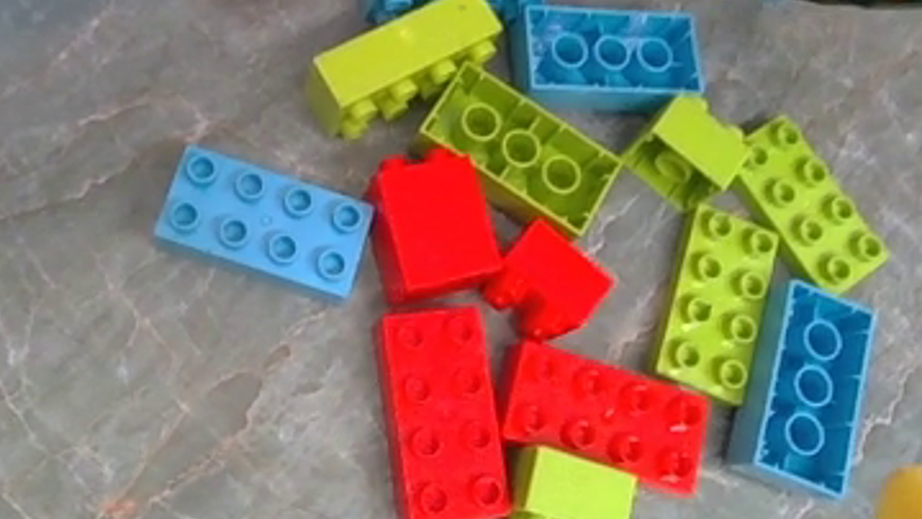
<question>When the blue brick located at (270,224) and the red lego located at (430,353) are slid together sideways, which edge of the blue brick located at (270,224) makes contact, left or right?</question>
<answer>Right</answer>
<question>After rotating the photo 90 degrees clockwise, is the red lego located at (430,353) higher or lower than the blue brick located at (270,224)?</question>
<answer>Lower</answer>
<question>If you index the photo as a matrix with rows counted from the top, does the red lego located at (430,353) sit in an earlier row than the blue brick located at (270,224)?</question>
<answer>No</answer>
